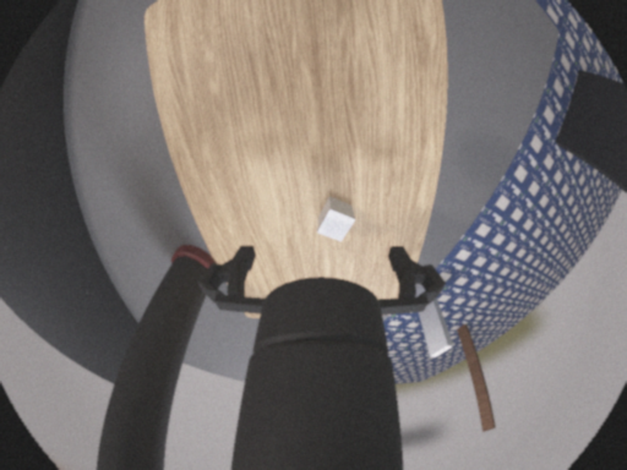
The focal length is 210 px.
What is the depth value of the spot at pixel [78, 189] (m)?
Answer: 0.240m
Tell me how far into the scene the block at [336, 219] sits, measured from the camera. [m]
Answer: 0.235m
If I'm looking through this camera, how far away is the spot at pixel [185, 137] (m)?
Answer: 0.206m
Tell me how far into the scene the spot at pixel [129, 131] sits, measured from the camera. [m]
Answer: 0.192m
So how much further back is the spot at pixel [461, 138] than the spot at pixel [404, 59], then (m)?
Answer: 0.045m
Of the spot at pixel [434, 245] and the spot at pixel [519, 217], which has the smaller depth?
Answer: the spot at pixel [434, 245]
